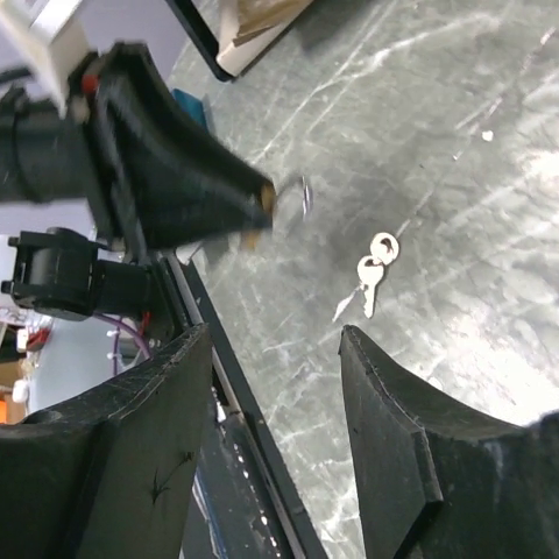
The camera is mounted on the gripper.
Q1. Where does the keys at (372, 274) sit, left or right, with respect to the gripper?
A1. Going by the photo, right.

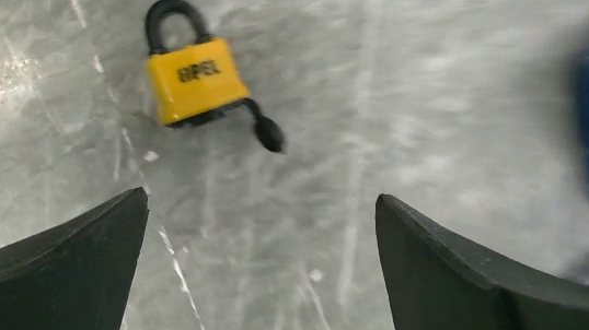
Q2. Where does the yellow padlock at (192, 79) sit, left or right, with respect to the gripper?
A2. Going by the photo, left.

